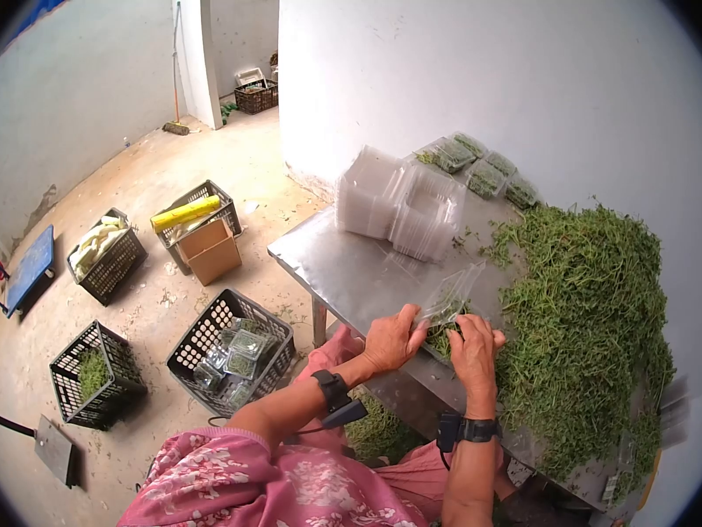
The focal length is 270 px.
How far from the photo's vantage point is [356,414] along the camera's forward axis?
36.4 cm

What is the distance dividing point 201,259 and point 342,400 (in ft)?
3.659

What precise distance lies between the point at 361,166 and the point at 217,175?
1.790m

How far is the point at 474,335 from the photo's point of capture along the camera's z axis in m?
0.368

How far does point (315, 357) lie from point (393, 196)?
1.334 feet

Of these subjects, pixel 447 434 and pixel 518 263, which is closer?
pixel 447 434

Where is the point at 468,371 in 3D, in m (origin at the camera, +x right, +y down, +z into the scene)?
(0.176, 0.159, 0.351)

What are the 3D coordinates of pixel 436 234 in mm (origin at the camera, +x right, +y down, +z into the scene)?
(155, -54, 473)

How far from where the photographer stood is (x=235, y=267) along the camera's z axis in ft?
4.596

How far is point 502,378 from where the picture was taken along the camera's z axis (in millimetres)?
420

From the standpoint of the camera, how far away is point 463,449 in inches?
12.24

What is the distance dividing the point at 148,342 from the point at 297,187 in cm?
140.9

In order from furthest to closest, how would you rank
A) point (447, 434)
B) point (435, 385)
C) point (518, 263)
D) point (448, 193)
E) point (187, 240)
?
point (187, 240) > point (518, 263) > point (448, 193) > point (435, 385) > point (447, 434)

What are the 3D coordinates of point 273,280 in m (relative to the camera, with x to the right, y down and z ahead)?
(-0.414, 0.091, 1.393)

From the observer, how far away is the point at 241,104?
7.828 ft

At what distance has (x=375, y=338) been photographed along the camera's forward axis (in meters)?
0.422

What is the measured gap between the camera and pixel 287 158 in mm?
1733

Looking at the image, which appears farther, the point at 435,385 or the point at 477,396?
the point at 435,385

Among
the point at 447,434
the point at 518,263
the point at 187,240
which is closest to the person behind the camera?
the point at 447,434

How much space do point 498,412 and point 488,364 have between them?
13.9cm

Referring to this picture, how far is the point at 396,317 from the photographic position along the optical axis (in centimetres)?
41.1

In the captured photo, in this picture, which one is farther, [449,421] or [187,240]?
[187,240]

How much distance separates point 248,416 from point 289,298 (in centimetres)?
107.6
